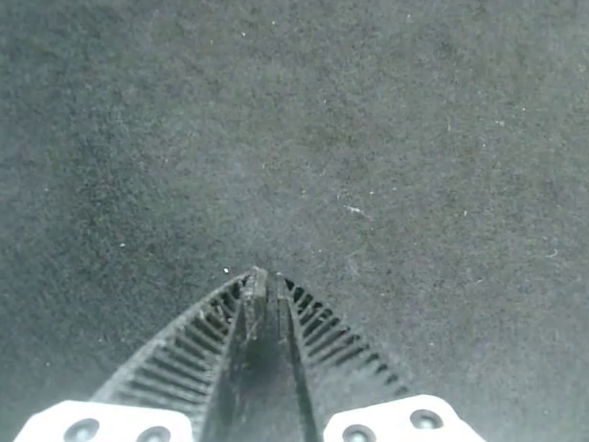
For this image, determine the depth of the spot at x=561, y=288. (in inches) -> 5.5 inches
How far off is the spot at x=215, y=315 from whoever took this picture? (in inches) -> 4.3 inches
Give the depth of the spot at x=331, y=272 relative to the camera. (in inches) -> 5.5 inches
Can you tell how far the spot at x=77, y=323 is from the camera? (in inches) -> 5.4 inches
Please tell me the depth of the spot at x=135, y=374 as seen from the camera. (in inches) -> 3.5 inches
